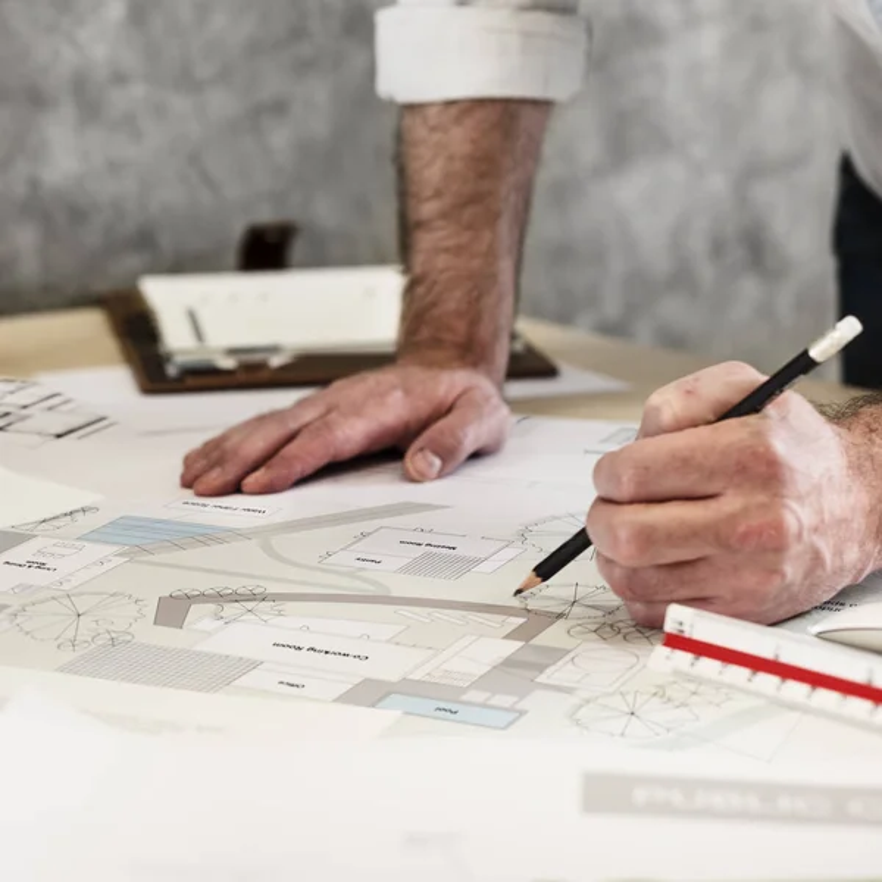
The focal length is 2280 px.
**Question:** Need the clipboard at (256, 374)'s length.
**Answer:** 26.6 cm.

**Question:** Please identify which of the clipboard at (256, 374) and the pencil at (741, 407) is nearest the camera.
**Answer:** The pencil.

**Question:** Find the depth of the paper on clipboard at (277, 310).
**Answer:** 148.4 cm.

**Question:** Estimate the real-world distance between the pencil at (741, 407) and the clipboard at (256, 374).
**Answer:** 44.2 cm.

